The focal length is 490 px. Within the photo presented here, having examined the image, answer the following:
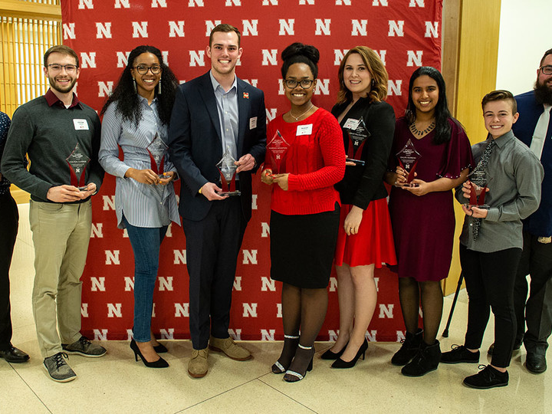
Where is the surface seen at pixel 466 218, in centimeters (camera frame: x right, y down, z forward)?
(116, 7, 301)

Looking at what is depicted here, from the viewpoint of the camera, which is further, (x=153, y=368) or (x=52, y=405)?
(x=153, y=368)

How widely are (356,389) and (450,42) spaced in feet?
9.87

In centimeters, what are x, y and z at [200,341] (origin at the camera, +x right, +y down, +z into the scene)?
(-49, 86, 310)

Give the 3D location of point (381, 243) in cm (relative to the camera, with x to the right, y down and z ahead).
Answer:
(66, 23, 309)

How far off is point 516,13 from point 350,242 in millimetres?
5665

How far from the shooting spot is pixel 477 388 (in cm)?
299

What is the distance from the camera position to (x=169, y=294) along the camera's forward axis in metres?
3.58

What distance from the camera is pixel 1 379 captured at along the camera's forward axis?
2.98m

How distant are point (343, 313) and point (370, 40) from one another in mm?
1878

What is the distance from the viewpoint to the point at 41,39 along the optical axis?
30.3 feet

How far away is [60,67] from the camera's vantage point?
280cm

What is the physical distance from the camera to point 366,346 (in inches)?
133

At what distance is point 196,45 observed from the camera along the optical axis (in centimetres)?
333

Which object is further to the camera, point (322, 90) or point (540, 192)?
point (322, 90)

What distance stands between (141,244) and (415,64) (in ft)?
7.31

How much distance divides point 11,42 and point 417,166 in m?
8.92

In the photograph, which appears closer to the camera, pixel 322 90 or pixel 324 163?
pixel 324 163

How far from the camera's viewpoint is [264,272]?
3.57 metres

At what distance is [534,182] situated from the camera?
9.08 ft

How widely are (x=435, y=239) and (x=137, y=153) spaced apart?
1.89 meters
